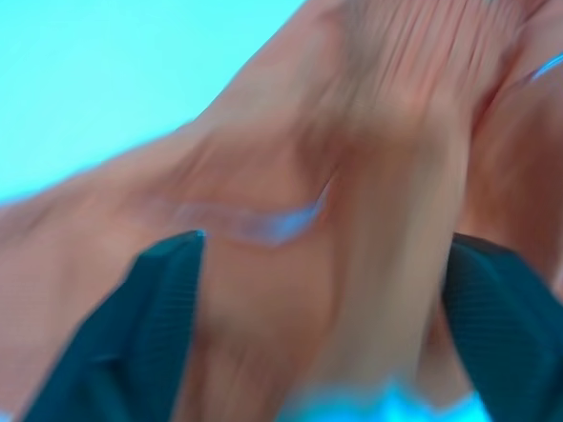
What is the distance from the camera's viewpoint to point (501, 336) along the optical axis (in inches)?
2.76

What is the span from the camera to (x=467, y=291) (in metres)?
0.081

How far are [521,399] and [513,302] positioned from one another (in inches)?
0.67

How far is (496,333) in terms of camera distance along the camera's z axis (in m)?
0.071

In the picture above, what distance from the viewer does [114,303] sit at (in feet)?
0.220

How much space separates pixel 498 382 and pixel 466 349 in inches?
0.42

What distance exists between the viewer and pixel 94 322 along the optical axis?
64 mm

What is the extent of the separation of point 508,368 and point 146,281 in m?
0.070

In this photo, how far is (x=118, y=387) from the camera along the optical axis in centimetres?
6.1

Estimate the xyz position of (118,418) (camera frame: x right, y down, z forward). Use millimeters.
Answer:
(-27, 35, 63)

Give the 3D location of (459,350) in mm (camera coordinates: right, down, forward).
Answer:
(40, 32, 85)

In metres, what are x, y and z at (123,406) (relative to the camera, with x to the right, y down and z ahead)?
(-0.026, 0.033, 0.063)

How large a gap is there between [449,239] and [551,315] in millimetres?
24

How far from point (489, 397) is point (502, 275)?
0.025 m

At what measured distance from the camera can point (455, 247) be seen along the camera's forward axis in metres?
0.086

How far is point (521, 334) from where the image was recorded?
0.065m

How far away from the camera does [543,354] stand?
6.1 centimetres
